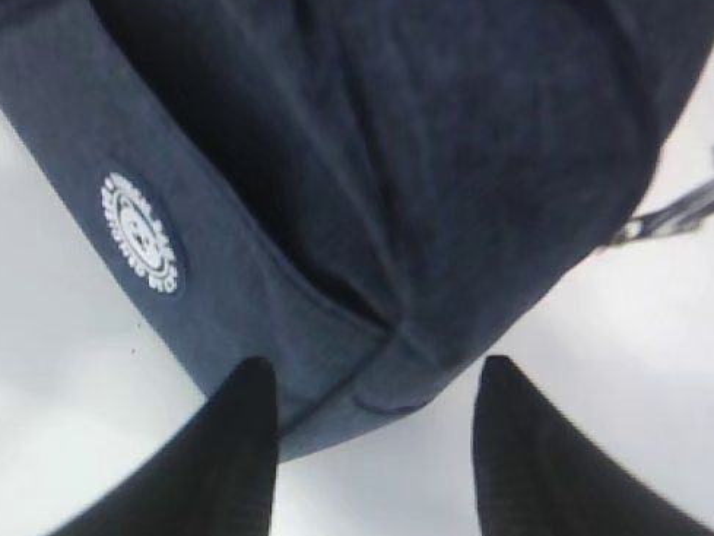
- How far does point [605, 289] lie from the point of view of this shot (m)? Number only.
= 0.258
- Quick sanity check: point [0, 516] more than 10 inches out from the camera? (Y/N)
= N
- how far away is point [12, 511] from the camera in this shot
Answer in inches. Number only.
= 7.5
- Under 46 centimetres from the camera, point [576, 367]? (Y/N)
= Y
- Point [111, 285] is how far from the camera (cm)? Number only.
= 21.9
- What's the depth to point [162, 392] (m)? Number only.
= 0.210
